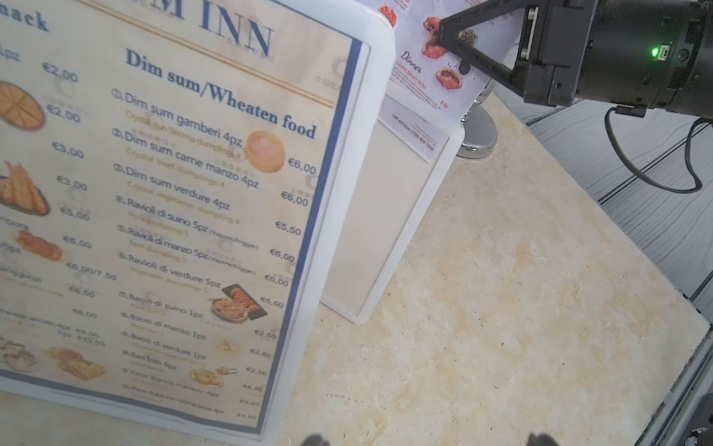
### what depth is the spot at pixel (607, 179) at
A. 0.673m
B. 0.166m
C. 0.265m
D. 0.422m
A

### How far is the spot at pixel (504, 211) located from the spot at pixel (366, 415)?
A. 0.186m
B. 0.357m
B

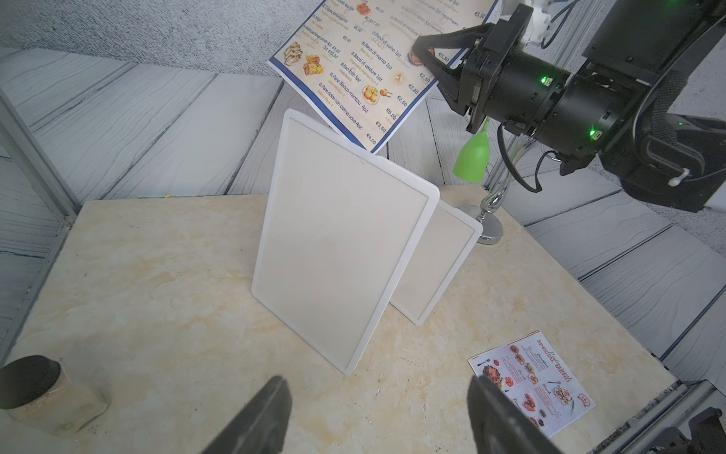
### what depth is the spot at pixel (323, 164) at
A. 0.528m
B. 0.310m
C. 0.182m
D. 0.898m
B

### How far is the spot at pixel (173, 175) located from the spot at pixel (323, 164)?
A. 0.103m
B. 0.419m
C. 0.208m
B

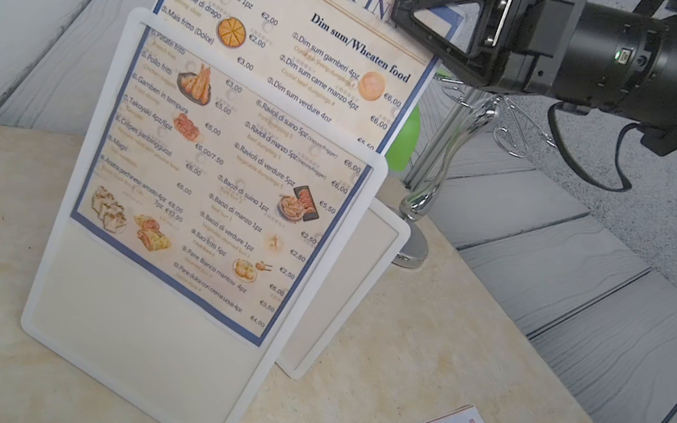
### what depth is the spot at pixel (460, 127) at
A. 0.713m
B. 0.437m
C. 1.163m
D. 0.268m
A

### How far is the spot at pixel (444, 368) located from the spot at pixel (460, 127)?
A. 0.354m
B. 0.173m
A

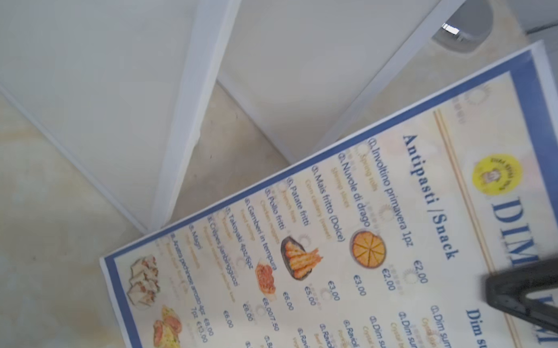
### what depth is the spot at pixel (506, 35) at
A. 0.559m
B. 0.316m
A

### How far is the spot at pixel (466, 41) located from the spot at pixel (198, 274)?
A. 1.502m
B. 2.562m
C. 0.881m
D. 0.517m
D

